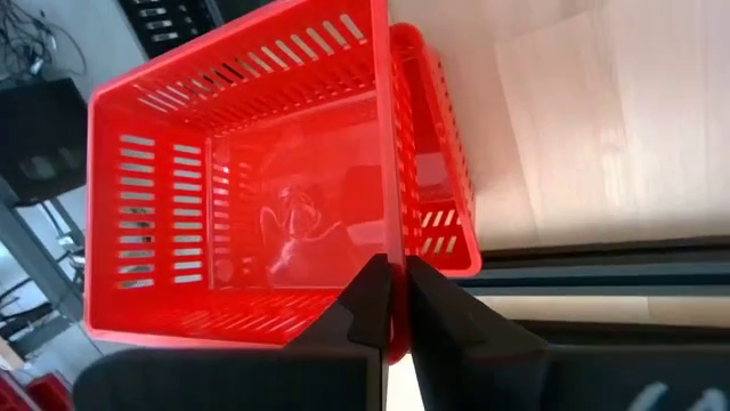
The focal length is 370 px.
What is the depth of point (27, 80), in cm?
169.6
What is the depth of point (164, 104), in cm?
17.8
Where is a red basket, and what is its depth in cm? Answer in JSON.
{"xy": [254, 192], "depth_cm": 20.8}
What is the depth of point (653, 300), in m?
0.175
